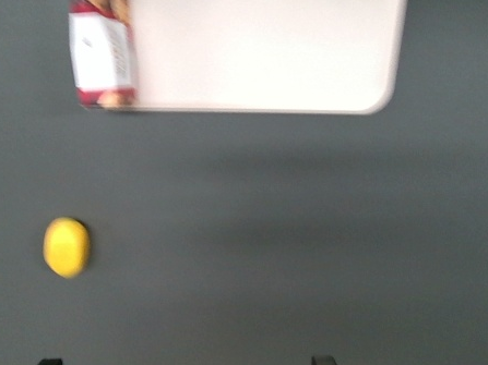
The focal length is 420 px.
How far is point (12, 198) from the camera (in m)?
0.55
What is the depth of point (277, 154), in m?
0.53
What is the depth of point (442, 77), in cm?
49.7
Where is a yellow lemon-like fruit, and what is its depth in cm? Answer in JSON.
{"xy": [66, 242], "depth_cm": 54.8}
